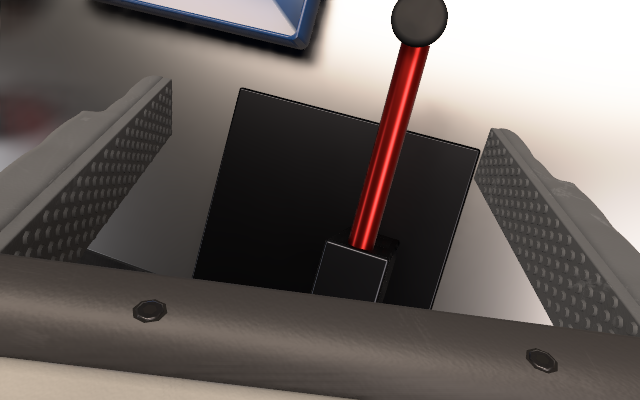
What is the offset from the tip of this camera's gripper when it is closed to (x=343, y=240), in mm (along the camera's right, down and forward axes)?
(14, 60, 175)

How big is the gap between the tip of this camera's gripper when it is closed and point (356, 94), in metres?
0.290

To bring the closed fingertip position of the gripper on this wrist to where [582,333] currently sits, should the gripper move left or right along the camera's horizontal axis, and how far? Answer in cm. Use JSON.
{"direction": "right", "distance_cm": 3.9}

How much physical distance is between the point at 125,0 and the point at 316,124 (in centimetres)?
22.6

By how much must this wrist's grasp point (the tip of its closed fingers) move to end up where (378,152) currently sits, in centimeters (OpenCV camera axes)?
(3.7, -0.5, 14.7)

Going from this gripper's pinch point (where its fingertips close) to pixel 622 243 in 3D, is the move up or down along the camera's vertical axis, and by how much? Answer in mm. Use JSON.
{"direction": "down", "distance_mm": 40}

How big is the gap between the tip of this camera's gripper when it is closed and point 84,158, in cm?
10.2

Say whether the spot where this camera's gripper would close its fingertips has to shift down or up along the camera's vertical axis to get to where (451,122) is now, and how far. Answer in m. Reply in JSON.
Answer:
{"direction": "up", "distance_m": 0.044}

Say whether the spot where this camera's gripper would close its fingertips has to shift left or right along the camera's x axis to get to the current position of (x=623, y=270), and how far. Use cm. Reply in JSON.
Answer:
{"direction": "right", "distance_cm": 7.0}

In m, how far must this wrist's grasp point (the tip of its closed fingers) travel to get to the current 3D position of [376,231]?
0.175

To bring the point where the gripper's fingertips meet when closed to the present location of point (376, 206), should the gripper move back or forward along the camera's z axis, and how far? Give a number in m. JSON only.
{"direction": "forward", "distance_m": 0.155}

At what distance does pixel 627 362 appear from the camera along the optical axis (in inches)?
3.06

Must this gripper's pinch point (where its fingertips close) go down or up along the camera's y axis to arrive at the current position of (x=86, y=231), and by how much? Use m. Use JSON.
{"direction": "down", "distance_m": 0.037}

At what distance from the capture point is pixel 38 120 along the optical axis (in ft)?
1.866

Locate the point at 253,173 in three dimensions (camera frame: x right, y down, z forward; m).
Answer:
(-0.066, -0.026, 0.496)

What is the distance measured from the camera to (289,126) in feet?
1.594

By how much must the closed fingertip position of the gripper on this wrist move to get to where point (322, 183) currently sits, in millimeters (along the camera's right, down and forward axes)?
(-2, 13, 275)

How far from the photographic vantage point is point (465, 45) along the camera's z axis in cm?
46.0

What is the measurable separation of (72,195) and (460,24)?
0.420 m

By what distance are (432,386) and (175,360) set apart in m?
0.034
